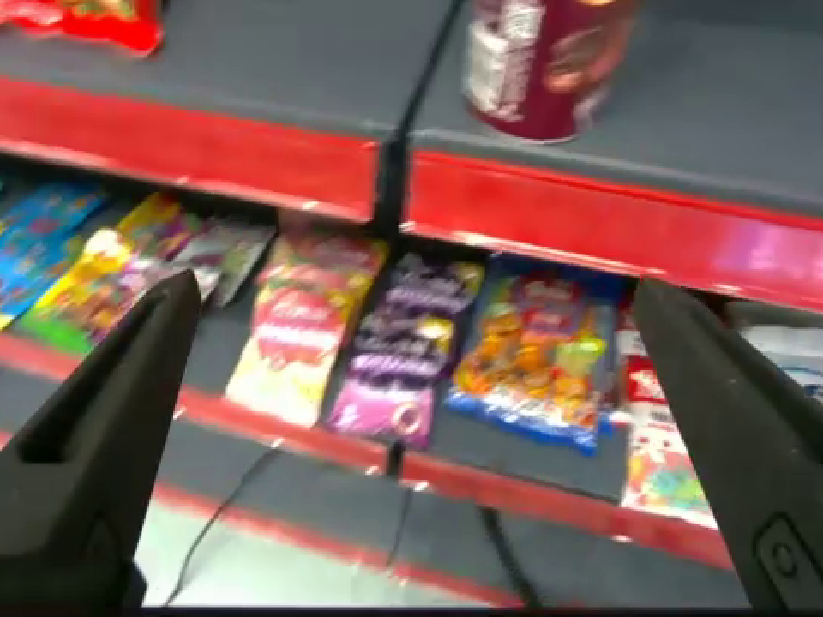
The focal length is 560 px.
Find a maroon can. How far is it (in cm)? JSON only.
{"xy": [547, 43], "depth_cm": 22.1}
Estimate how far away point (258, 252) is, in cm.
76.1
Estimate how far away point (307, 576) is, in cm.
99.4
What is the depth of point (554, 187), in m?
0.252
